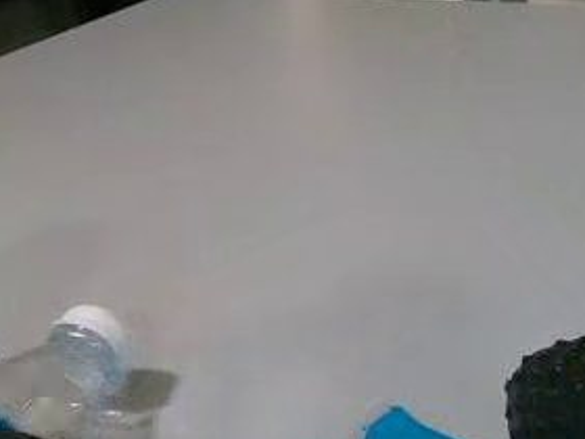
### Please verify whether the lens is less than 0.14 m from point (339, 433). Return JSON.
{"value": false}

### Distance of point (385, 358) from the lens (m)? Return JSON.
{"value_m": 0.271}

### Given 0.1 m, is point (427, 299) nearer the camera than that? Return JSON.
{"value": false}

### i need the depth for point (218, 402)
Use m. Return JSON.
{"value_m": 0.261}

